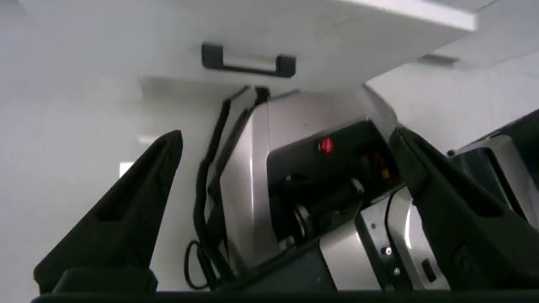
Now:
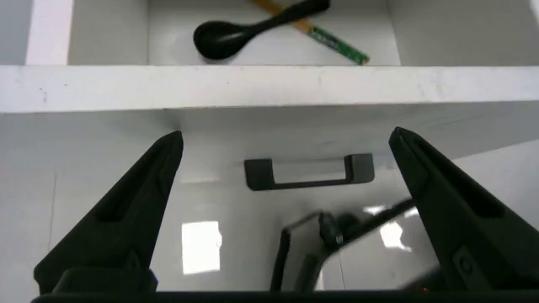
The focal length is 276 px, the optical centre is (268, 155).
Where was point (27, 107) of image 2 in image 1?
out of view
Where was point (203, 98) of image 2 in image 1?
out of view
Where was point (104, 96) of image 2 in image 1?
out of view
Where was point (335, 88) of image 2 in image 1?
out of view
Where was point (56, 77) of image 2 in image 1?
out of view
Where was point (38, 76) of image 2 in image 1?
out of view
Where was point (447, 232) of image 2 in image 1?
on the gripper
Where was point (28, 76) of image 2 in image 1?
out of view
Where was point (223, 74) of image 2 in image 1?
out of view
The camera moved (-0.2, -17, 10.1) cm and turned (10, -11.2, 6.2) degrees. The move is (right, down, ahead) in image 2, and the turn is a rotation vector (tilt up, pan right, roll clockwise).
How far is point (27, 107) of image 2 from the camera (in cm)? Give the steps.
In image 1: out of view, so can't triangulate
Depth by eye: about 9.8 cm
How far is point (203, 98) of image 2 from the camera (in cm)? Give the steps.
In image 1: out of view, so can't triangulate
Depth by eye: about 10.2 cm
